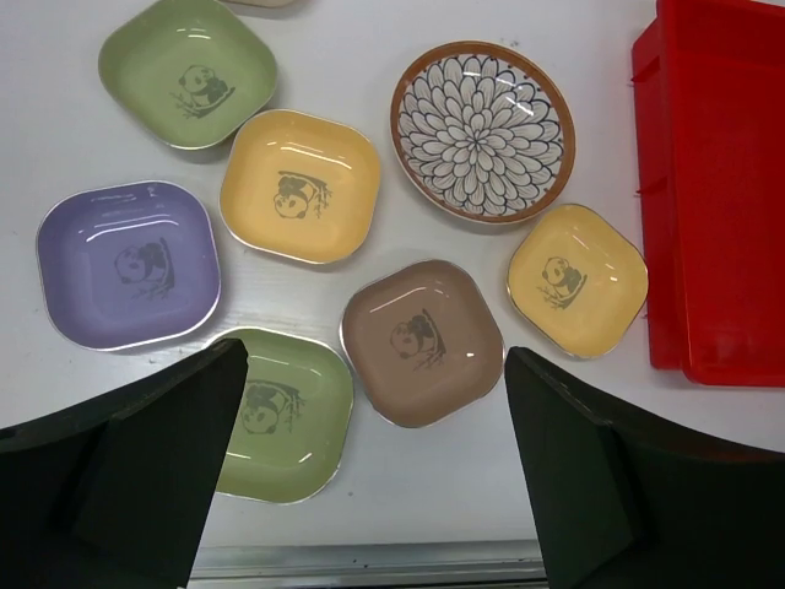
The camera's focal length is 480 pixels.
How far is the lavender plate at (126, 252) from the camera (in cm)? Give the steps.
Physical span ≈ 14.1 cm
Edges: (115, 186), (142, 342)
Span in pixels = √((142 − 115)² + (342 − 186)²) = 158 px
Depth = focal length × physical span ÷ span in pixels = 480 × 14.1 ÷ 158 = 42.8 cm
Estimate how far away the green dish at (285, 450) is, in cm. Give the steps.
Physical span ≈ 14.4 cm
Edges: (285, 335), (285, 502)
Span in pixels = 502 − 335 = 167 px
Depth = focal length × physical span ÷ span in pixels = 480 × 14.4 ÷ 167 = 41.4 cm
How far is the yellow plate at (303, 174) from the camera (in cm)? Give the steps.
Physical span ≈ 14.1 cm
Edges: (228, 167), (373, 206)
Span in pixels = √((373 − 228)² + (206 − 167)²) = 150 px
Depth = focal length × physical span ÷ span in pixels = 480 × 14.1 ÷ 150 = 45.1 cm
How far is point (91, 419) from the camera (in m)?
0.08
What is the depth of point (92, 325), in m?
0.42
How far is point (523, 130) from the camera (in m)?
0.55
